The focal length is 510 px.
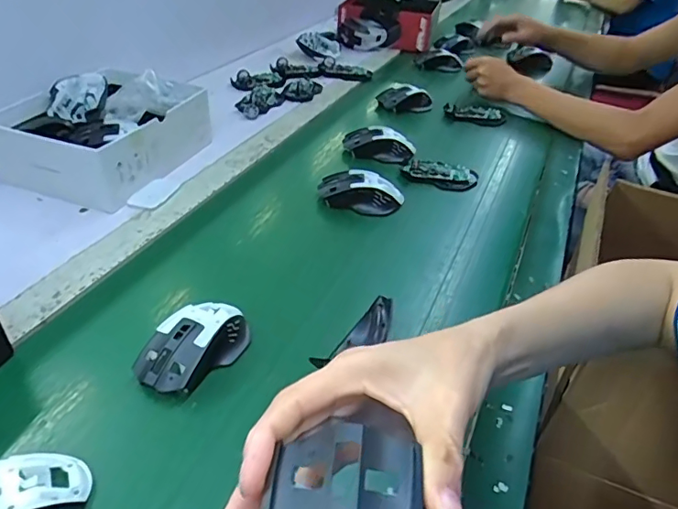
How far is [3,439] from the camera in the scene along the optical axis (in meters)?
0.45

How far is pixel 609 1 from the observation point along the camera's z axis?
159.8 cm

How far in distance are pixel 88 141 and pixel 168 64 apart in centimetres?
127.1

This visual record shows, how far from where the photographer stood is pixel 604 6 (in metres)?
1.70

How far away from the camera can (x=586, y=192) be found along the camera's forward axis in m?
1.09

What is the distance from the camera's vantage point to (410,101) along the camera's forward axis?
3.129ft

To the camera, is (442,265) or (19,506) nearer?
(19,506)

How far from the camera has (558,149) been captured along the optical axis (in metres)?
0.84

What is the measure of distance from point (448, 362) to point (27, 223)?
0.58 metres

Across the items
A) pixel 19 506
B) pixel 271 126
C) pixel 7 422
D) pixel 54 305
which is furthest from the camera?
pixel 271 126

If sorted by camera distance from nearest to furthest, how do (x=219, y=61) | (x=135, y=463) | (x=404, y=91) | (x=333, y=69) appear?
(x=135, y=463), (x=404, y=91), (x=333, y=69), (x=219, y=61)

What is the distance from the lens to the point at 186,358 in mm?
436

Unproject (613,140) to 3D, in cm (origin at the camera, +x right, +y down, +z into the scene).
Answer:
(46.0, -19.1, 85.8)

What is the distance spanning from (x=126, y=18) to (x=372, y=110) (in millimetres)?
1061

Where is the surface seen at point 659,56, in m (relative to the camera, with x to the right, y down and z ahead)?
(0.727, -0.450, 1.162)

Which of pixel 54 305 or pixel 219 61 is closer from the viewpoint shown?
pixel 54 305

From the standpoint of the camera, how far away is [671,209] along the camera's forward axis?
2.053ft

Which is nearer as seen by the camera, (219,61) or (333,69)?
(333,69)

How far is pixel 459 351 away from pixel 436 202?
483 mm

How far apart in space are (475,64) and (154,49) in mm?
1194

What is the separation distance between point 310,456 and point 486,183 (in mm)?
623

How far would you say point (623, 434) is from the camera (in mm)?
477

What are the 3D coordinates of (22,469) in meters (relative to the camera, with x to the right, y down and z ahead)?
(-0.217, 0.147, 0.351)
